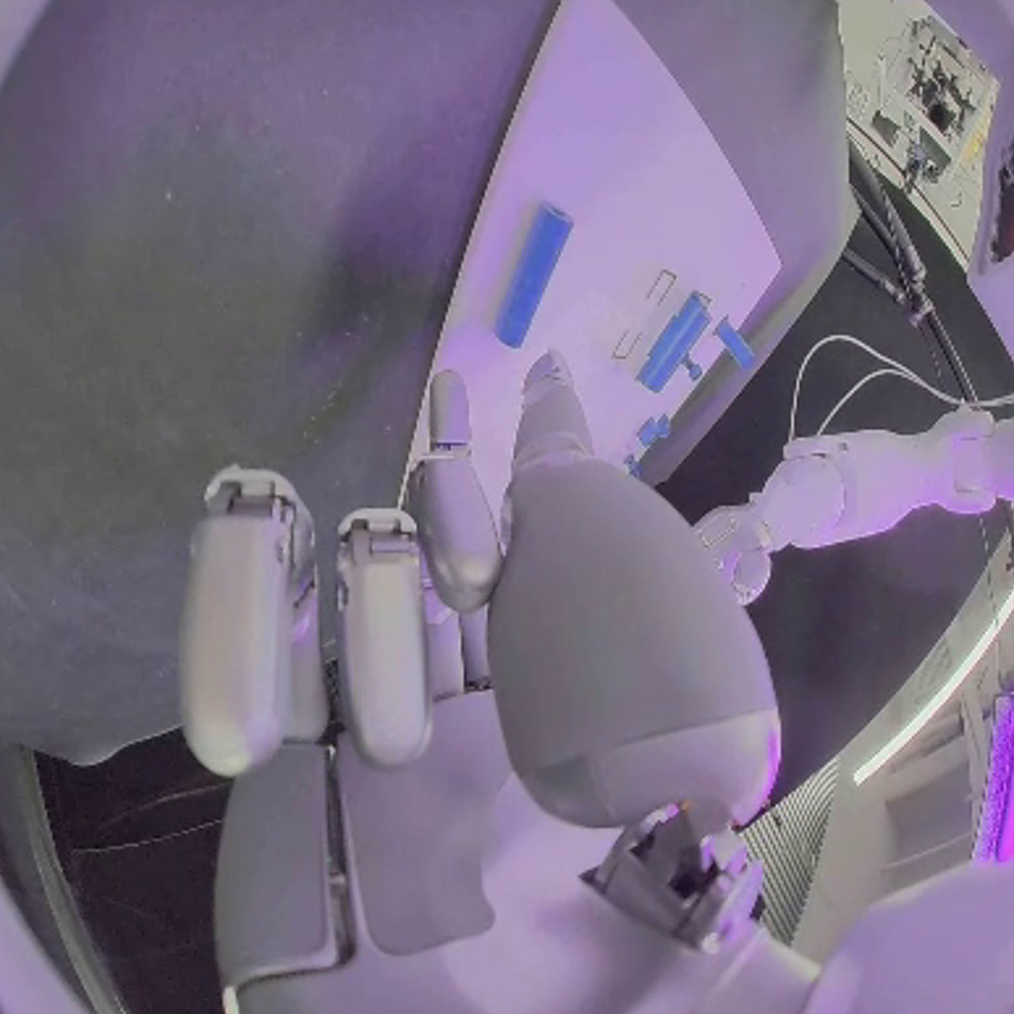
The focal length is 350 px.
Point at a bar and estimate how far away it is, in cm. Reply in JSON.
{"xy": [533, 273], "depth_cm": 12.7}
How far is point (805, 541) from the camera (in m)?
0.358
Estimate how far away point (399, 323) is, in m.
0.130
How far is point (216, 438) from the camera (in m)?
0.105
